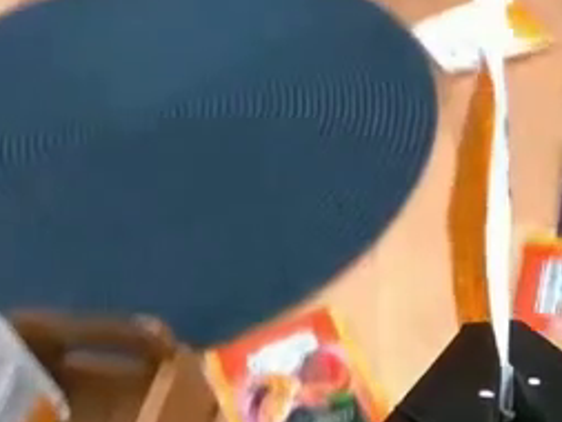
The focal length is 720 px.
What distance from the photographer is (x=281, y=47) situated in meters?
0.512

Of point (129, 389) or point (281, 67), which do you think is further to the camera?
point (281, 67)

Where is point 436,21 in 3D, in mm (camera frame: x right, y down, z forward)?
(112, -136, 508)

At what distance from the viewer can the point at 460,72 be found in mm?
465

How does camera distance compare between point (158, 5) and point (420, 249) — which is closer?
point (420, 249)

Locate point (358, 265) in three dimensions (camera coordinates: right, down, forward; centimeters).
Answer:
(4.1, 2.8, 36.8)

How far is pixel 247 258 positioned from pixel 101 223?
9.0 centimetres

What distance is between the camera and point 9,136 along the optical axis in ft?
1.602

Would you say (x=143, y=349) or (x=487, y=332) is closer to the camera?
(x=487, y=332)

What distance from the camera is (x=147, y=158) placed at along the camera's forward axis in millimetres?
450

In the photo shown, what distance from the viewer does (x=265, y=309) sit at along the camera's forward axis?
35.5 cm

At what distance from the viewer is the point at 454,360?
0.089 metres

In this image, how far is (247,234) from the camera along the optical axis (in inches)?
15.47

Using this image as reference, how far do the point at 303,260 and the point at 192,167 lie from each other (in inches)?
4.09

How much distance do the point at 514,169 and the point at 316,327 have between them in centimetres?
14.9

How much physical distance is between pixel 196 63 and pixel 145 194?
127 millimetres

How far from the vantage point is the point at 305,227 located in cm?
38.9
